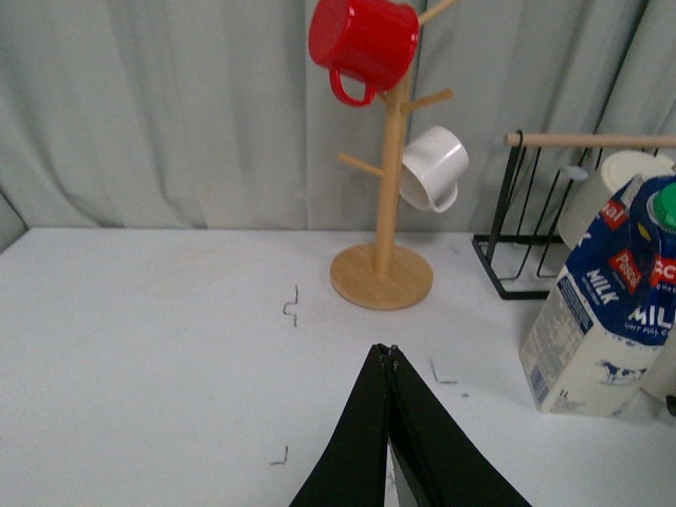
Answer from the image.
Measured point to point, the milk near x=614, y=305 and point x=291, y=139 are 15 inches apart.
Looking through the camera, the milk near x=614, y=305 is about 12 inches away.
Measured from the camera, point x=432, y=376 is 16 inches away.
Checking point x=244, y=233 against point x=604, y=453, the farther from the camera turns out to be point x=244, y=233.
Between point x=512, y=52 and point x=234, y=219, the greater distance from the camera belongs to point x=234, y=219.
The segment joining point x=244, y=233 and point x=234, y=219 has a length of 1 inch.
Point x=568, y=139 has a depth from the camera of 18 inches.
The segment joining point x=512, y=52 and point x=604, y=453 has a length of 15 inches.
